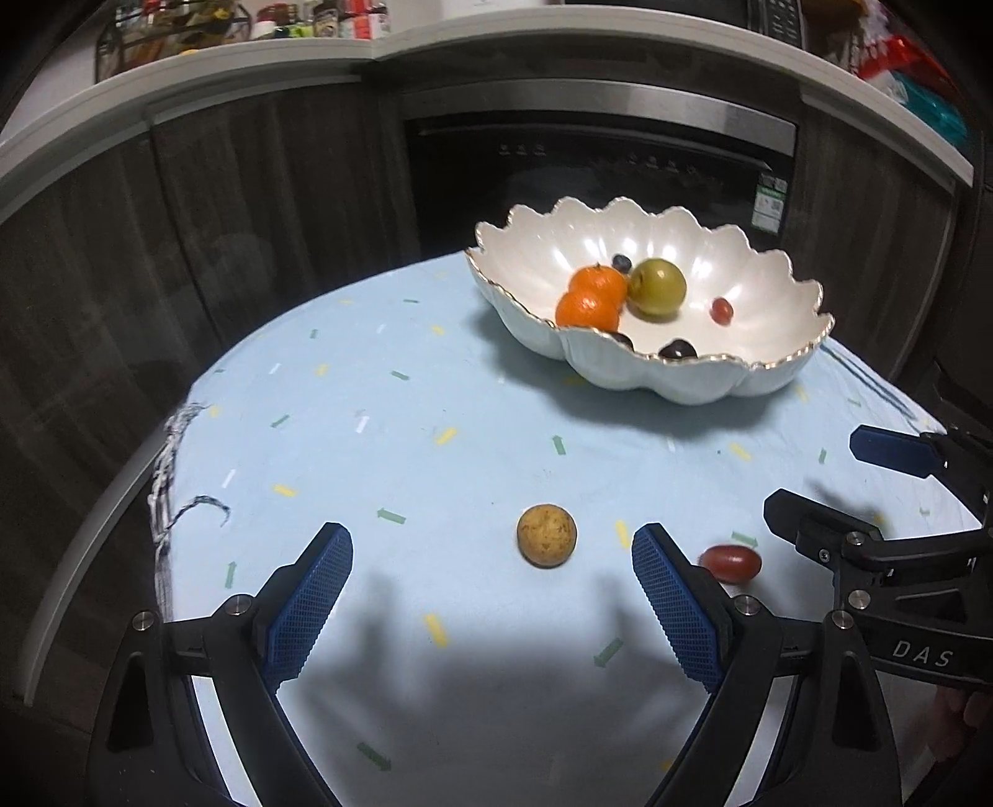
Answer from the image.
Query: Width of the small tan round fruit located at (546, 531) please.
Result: about 2.5 centimeters
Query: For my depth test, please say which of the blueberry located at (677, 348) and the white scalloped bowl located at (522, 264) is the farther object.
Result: the white scalloped bowl
